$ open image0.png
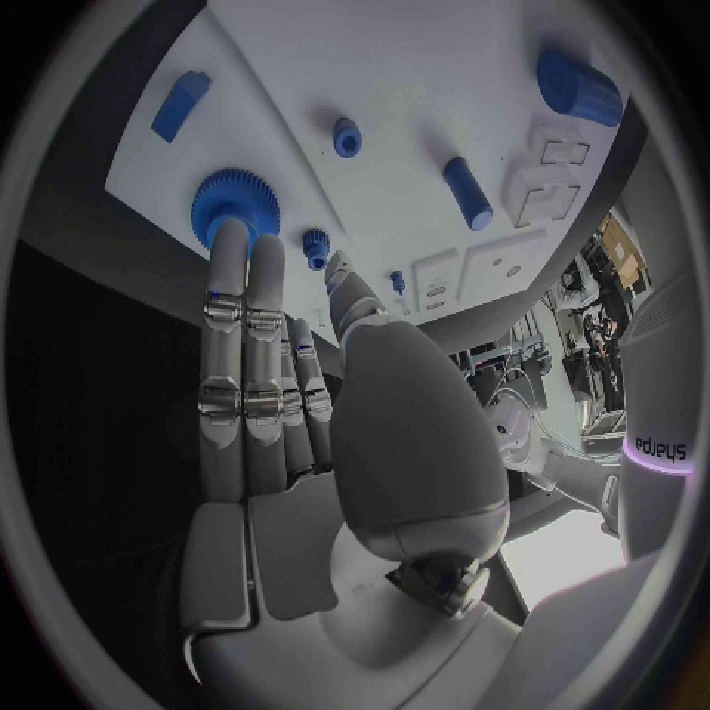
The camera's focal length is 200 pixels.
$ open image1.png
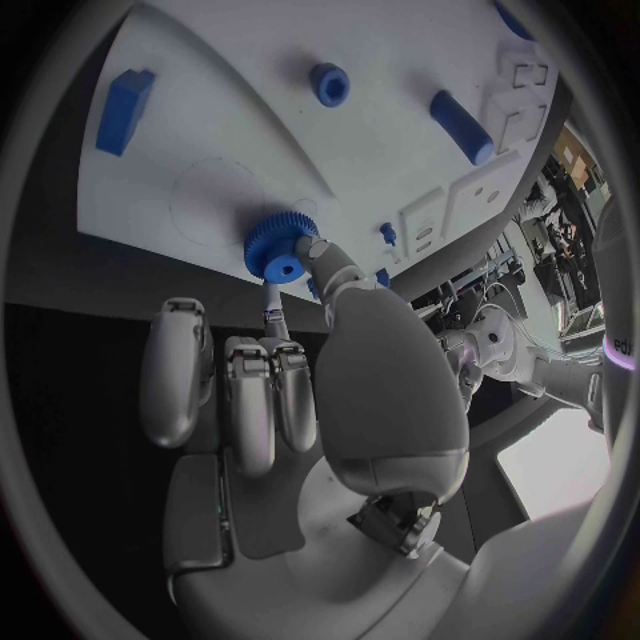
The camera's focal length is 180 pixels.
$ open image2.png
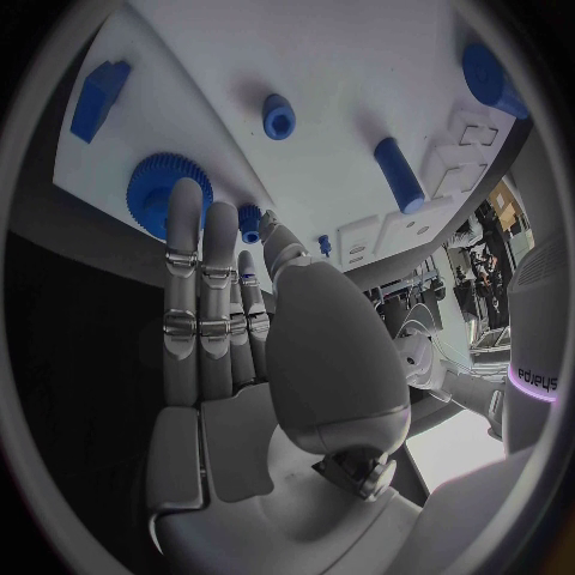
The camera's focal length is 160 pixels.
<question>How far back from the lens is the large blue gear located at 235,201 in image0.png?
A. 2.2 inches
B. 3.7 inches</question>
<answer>B</answer>
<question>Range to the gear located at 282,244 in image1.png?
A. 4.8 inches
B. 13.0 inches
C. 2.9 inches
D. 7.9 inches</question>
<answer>A</answer>
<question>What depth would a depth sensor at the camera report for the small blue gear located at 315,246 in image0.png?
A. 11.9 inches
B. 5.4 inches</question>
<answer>B</answer>
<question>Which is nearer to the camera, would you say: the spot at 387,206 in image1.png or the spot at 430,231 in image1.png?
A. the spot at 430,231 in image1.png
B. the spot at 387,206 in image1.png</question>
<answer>B</answer>
